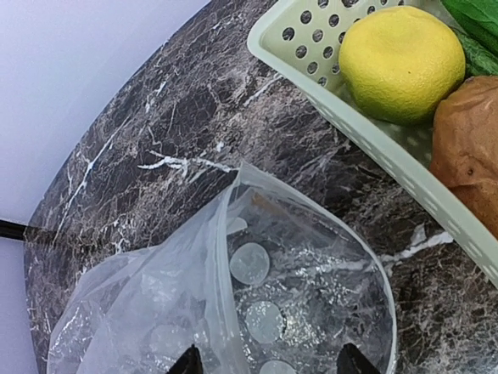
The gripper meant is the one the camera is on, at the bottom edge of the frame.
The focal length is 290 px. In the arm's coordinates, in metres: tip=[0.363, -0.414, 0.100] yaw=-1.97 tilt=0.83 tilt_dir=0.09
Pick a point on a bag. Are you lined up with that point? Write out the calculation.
Bag: at (306, 292)
Going straight down, the gripper lands at: (333, 328)
Error right in the image ≈ -0.017 m
Error up in the image ≈ 0.023 m
Image right, in the arm's axes = (cos(yaw), sin(yaw)) = (cos(-1.97), sin(-1.97)) = (-0.389, -0.921)
Image up, in the arm's axes = (-sin(yaw), cos(yaw)) = (0.921, -0.389)
Move = error right × image right + error up × image up = -0.017 × (-0.389, -0.921) + 0.023 × (0.921, -0.389) = (0.028, 0.007) m
Goal = tip + move = (0.363, -0.414) + (0.028, 0.007) = (0.391, -0.407) m
Length of the move = √(0.028² + 0.007²) = 0.029 m
Lined up (within 0.02 m)? 0.029 ≥ 0.02, so no
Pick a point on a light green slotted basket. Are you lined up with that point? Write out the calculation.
Light green slotted basket: at (297, 37)
Going straight down, the gripper lands at: (333, 328)
Error right in the image ≈ 0.013 m, after correcting for the viewing angle (in raw pixels, the point is left of the landing spot)
Error up in the image ≈ 0.154 m
Image right, in the arm's axes = (cos(yaw), sin(yaw)) = (cos(-1.97), sin(-1.97)) = (-0.389, -0.921)
Image up, in the arm's axes = (-sin(yaw), cos(yaw)) = (0.921, -0.389)
Move = error right × image right + error up × image up = 0.013 × (-0.389, -0.921) + 0.154 × (0.921, -0.389) = (0.137, -0.072) m
Goal = tip + move = (0.363, -0.414) + (0.137, -0.072) = (0.500, -0.486) m
Length of the move = √(0.137² + (-0.072)²) = 0.155 m
Lined up (within 0.02 m)? 0.155 ≥ 0.02, so no
